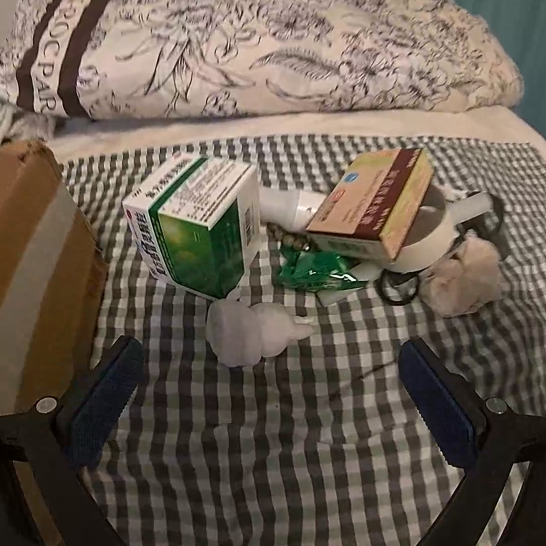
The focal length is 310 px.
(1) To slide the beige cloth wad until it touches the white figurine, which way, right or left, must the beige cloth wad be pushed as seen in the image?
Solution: left
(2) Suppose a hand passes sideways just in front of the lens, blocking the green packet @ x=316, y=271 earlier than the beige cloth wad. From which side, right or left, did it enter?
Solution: left
